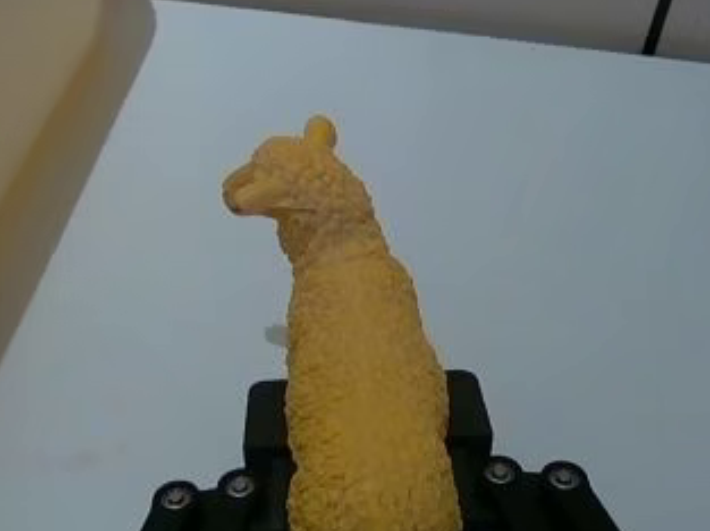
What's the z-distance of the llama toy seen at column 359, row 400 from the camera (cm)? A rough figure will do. Roughly 16 cm from the viewpoint.
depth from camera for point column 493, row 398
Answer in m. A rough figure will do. Its depth is about 0.23 m.
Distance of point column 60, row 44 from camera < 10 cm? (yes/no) no
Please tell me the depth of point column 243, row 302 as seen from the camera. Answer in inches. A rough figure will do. I'd say 9 in.
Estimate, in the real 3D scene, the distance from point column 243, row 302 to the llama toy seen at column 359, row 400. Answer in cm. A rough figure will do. Approximately 9 cm.
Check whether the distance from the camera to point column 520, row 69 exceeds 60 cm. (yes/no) no
